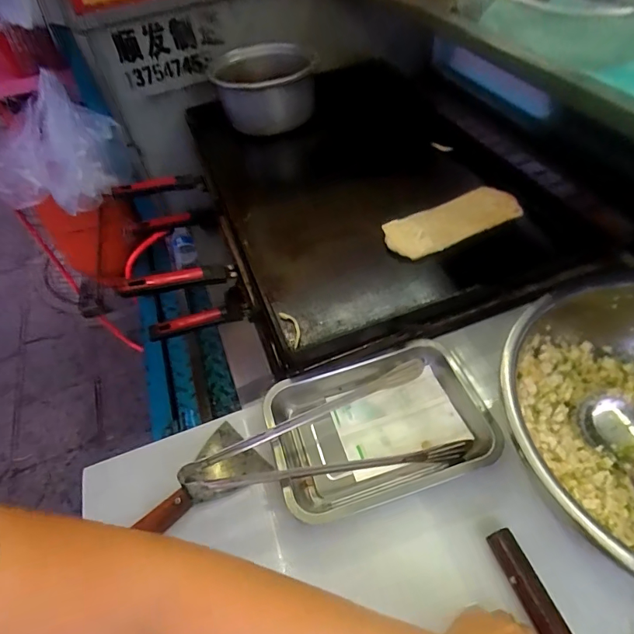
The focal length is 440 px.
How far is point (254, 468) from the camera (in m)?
0.501
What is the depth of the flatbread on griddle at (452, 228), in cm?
72.3
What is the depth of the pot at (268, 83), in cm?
101.9
